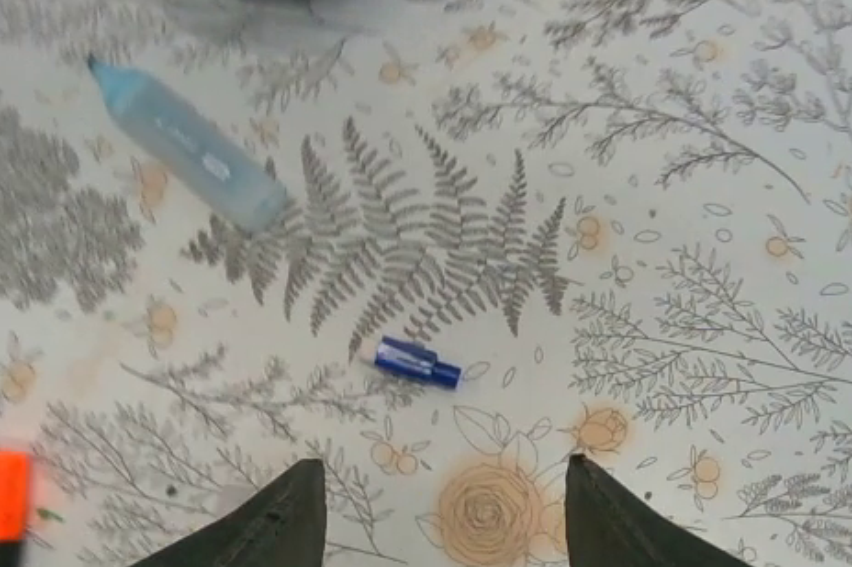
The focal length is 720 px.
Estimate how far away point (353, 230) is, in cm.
29.6
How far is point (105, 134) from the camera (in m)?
0.300
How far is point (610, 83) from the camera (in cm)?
30.3
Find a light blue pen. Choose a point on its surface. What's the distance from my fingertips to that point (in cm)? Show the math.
Where the fingertips would meet: at (445, 475), depth ≈ 14.9 cm
Light blue pen: at (147, 109), depth ≈ 28.6 cm
Ahead = object depth - fingertip depth = 28.6 - 14.9 = 13.7 cm
Right of the fingertips ≈ -12.0 cm
Down from the fingertips ≈ -12.8 cm
Total distance = √(ahead² + right² + down²) = √(13.7² + (-12.0)² + (-12.8)²) = 22.3 cm
